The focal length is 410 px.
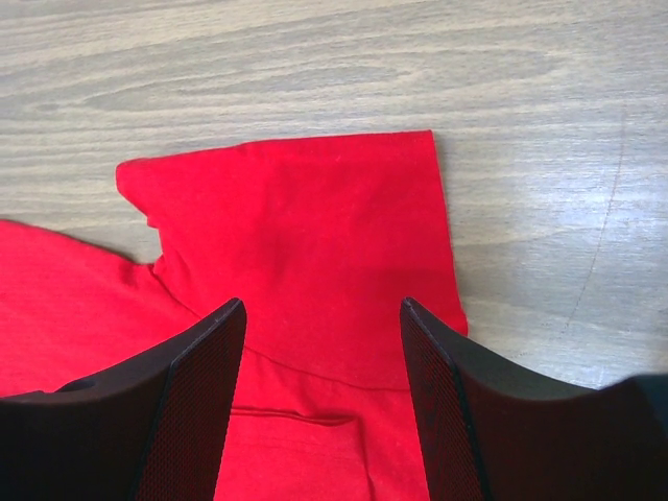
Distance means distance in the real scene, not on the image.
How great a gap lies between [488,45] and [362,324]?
14.7 centimetres

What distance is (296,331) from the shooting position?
23.0cm

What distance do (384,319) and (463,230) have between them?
6.1 cm

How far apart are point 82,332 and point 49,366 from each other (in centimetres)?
4.8

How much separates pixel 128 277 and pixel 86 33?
15.7cm

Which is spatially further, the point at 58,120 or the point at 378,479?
the point at 58,120

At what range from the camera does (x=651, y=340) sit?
0.176 metres

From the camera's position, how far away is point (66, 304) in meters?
0.289

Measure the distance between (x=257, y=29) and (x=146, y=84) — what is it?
7.9cm

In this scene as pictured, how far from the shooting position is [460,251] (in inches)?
7.81

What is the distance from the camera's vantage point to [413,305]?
0.135 metres

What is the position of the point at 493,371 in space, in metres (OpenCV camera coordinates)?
(0.031, 0.024, 0.081)

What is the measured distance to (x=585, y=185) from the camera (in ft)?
0.584

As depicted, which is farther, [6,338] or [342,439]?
[6,338]

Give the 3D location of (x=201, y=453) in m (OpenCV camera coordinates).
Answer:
(-0.033, 0.049, 0.100)

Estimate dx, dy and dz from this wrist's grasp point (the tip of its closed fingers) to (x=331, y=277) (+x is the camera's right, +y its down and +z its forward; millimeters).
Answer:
(3, -7, 70)

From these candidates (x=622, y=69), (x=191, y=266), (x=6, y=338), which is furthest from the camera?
(x=6, y=338)

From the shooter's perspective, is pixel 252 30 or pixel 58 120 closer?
pixel 252 30

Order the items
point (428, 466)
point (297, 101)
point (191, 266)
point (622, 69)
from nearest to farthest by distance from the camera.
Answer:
point (428, 466), point (622, 69), point (297, 101), point (191, 266)

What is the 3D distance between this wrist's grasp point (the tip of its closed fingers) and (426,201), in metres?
0.082

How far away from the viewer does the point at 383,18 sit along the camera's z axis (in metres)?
0.197

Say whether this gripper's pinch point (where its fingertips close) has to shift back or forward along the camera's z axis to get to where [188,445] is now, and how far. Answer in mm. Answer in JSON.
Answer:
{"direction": "back", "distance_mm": 58}

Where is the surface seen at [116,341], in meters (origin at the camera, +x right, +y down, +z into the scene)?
(-0.151, 0.061, 0.278)

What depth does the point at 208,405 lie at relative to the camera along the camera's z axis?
0.342ft

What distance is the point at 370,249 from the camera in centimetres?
21.1

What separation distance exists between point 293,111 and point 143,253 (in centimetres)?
13.4

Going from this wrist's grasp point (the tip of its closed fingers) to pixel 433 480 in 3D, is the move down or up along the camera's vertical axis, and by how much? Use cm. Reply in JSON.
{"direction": "down", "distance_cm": 3.5}
